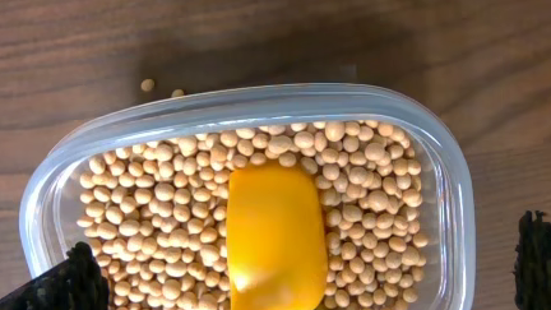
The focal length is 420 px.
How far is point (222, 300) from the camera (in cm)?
17.3
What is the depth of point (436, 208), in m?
0.161
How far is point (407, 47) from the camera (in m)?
0.203
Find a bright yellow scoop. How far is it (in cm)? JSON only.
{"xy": [271, 240], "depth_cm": 15.1}
